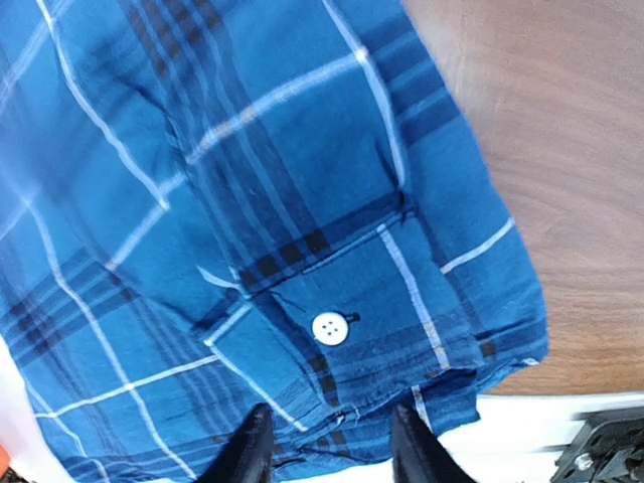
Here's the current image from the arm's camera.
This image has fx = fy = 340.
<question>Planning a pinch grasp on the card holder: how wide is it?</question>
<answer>No card holder visible.</answer>
